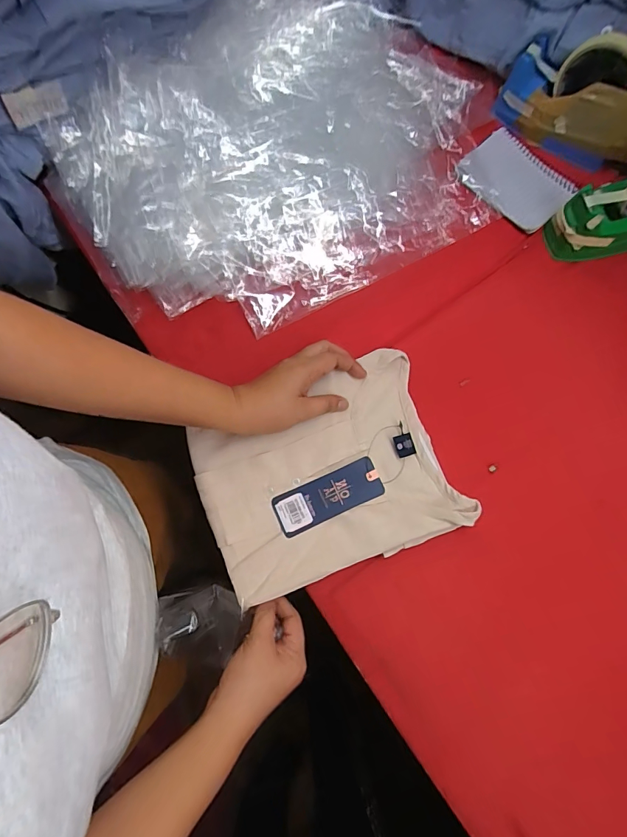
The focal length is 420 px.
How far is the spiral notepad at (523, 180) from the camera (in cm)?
52.2
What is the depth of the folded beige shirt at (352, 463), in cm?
46.5
